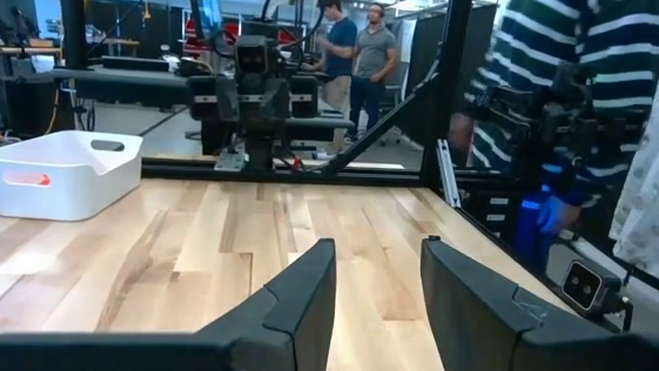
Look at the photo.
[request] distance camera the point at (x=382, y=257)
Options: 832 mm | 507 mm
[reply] 507 mm
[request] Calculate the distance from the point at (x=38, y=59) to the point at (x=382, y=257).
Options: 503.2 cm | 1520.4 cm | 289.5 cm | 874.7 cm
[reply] 503.2 cm
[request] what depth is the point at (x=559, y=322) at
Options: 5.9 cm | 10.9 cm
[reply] 5.9 cm
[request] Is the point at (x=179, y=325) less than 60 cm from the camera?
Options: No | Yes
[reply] Yes
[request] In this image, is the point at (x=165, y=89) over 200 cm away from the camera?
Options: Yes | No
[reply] No
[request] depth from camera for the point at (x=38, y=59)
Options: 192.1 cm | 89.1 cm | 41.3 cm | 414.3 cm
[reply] 414.3 cm
